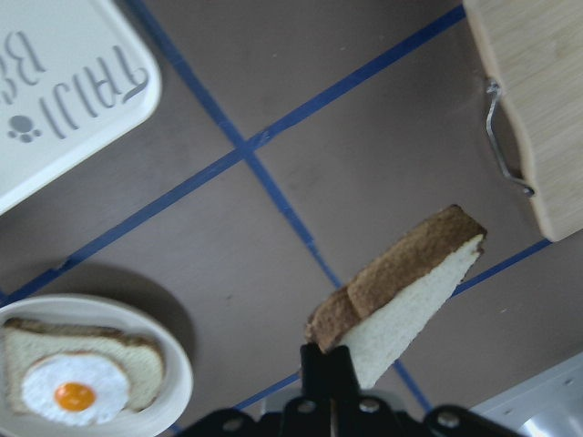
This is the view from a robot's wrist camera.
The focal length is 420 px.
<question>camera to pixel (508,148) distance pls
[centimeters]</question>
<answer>Pixel (508,148) sits about 35.3 cm away.</answer>
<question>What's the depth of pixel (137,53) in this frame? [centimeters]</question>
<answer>Somewhere near 27.6 cm.</answer>
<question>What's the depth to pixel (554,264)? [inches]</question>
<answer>That's 16.6 in.</answer>
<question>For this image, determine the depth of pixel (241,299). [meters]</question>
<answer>Close to 0.390 m.</answer>
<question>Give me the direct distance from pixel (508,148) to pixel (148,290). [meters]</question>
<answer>~0.331 m</answer>
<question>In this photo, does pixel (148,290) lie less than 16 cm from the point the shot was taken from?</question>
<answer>No.</answer>
